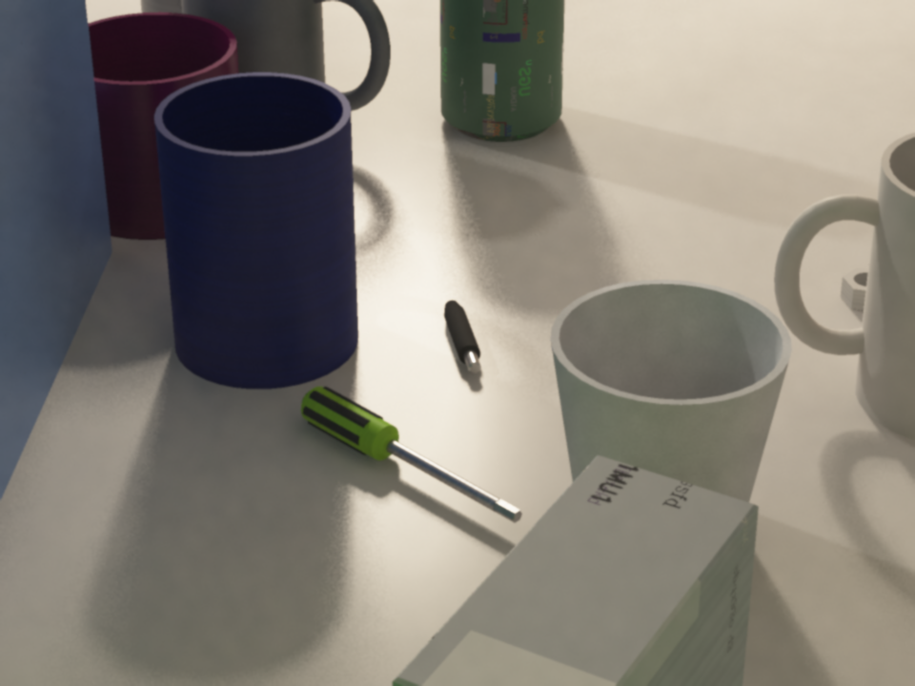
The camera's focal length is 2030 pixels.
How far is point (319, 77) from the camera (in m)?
0.999
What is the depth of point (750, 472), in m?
0.701
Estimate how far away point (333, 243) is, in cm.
80.5
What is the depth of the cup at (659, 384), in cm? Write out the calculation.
Real size: about 7.5 cm
Opposite edges: (555, 372), (778, 398)
Size in the image = sqrt((778 - 555)^2 + (398 - 372)^2) = 225 px
Distance = focal length * real size / size in the image = 2030 * 7.5 / 225 = 67.7 cm
